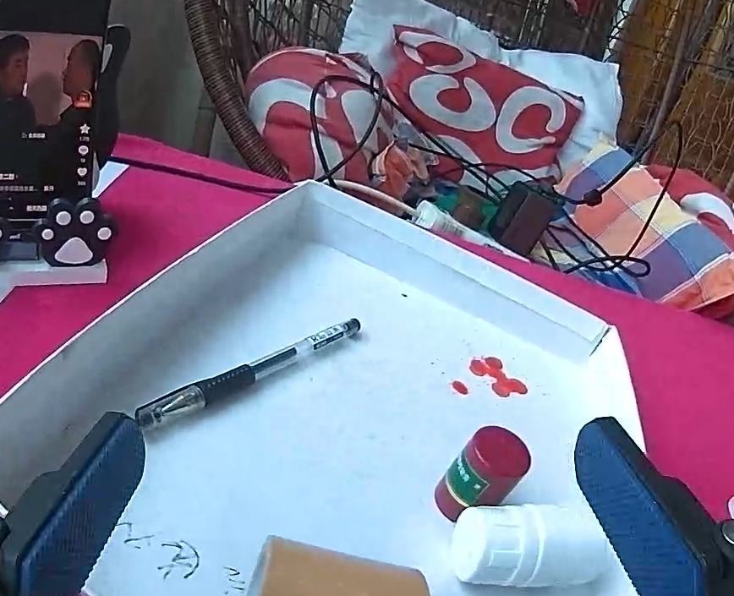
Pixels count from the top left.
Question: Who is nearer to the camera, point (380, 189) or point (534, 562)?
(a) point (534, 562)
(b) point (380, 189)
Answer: (a)

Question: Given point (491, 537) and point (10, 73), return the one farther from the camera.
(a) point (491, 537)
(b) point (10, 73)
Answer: (b)

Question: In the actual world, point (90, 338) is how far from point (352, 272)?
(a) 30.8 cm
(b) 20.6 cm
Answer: (b)

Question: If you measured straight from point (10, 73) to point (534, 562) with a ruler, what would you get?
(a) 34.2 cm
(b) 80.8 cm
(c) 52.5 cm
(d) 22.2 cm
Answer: (a)

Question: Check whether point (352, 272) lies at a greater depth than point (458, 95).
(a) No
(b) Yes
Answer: (a)

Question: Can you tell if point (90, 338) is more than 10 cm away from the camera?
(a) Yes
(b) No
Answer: (a)

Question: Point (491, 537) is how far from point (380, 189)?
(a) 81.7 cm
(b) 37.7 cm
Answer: (b)

